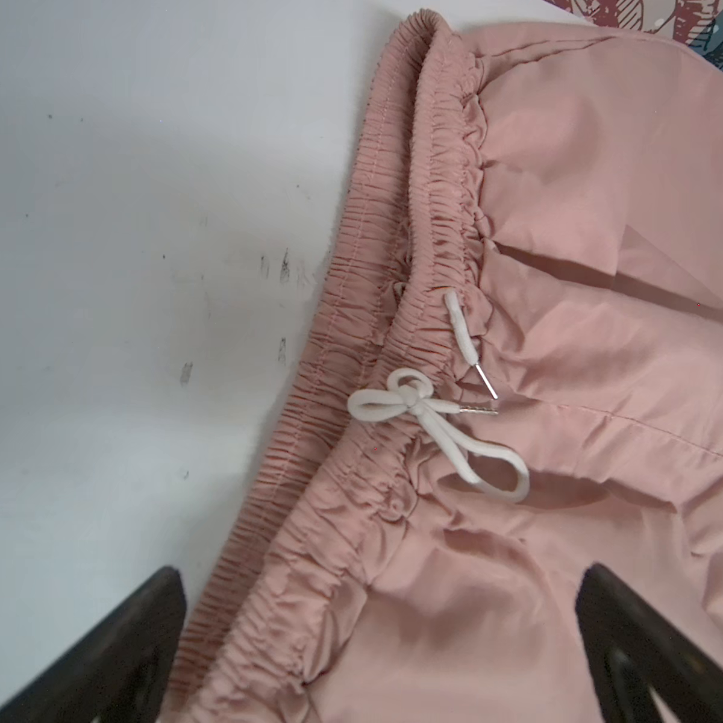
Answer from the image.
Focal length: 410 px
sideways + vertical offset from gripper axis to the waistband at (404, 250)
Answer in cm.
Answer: Right: 1.5 centimetres and up: 4.1 centimetres.
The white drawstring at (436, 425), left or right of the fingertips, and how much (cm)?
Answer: Right: 2.5 centimetres.
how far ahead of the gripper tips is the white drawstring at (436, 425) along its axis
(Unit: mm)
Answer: 77 millimetres.
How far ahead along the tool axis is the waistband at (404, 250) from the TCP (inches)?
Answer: 5.3 inches.
